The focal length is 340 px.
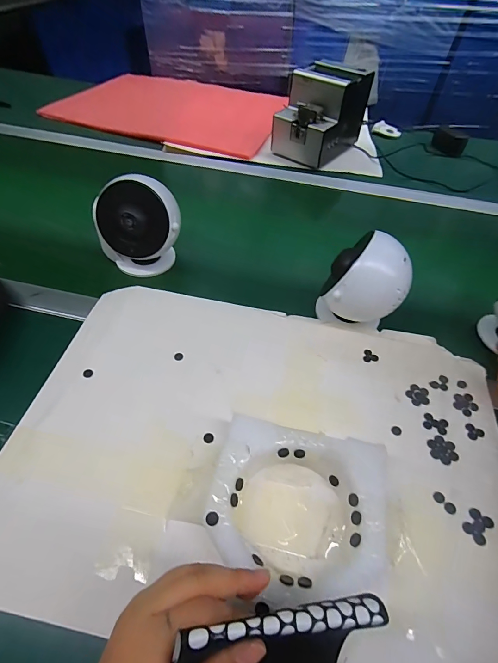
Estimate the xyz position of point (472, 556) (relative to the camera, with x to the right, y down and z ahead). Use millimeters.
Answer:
(192, 194, 297)

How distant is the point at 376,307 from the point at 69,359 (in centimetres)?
36.1

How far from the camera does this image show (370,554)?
26.4 cm

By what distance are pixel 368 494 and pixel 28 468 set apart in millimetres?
312

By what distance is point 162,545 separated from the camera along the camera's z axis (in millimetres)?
291

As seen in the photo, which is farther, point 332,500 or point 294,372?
point 294,372

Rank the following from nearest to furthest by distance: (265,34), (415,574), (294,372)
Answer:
(415,574) < (294,372) < (265,34)

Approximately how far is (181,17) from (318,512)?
119.8 cm

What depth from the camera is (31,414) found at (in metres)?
0.359

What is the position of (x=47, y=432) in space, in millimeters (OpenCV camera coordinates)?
(-204, 102, 349)

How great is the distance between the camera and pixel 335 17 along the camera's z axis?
87.5 centimetres

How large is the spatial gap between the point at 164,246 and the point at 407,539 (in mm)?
426

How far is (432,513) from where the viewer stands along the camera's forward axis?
1.041 ft

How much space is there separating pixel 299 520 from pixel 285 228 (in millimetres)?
1066

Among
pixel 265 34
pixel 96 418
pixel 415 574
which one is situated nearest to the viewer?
pixel 415 574

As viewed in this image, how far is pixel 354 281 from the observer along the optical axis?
1.247ft

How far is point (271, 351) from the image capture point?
418 millimetres

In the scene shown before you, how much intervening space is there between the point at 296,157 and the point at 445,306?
615 mm

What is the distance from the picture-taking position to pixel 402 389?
0.401m

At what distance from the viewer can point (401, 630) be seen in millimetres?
265

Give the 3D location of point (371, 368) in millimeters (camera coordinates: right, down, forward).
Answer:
(149, 45, 418)

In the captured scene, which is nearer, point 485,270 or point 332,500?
point 332,500

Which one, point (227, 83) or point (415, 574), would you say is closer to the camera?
point (415, 574)
